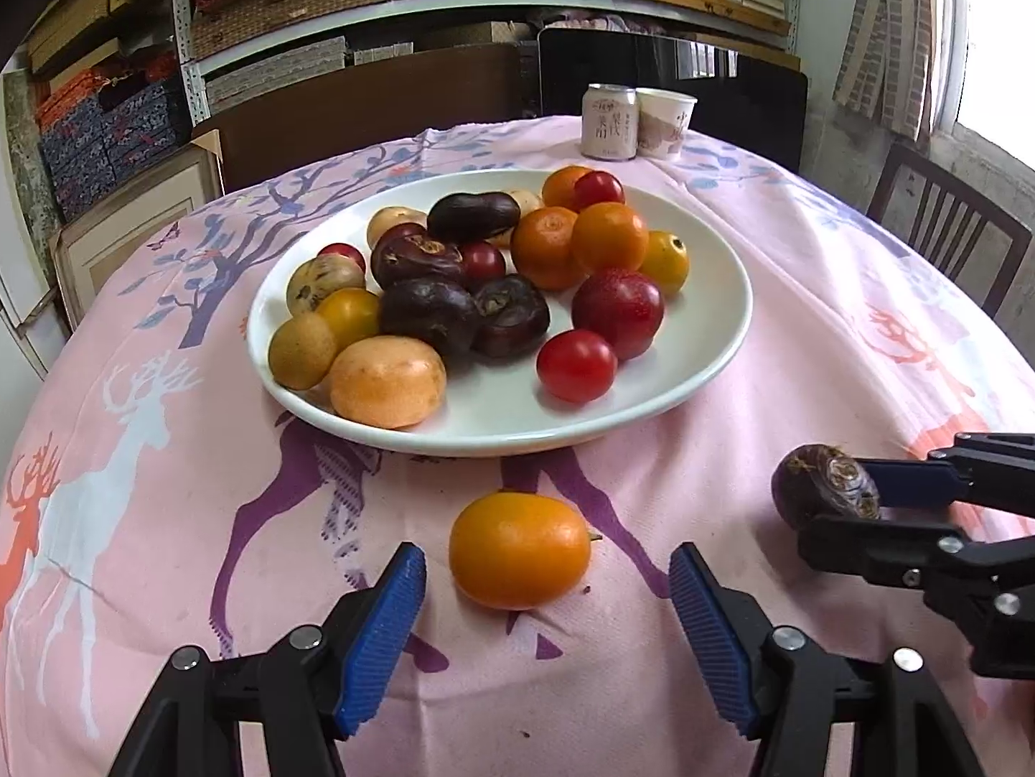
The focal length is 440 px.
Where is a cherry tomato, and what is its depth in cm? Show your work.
Location: (574, 363)
Endpoints: (543, 383), (611, 349)
Span in the image = √((611 − 543)² + (383 − 349)²) = 76 px
Actual span ≈ 2.9 cm
Distance = focal length × actual span ÷ span in the image = 440 × 2.9 ÷ 76 = 16.8 cm
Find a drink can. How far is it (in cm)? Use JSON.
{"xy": [606, 108], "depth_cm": 37.5}
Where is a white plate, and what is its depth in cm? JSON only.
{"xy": [494, 412], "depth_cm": 17.2}
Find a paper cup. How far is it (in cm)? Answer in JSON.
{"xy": [666, 114], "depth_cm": 38.4}
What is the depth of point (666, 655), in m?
0.119
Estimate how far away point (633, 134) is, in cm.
40.5
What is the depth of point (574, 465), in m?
0.165
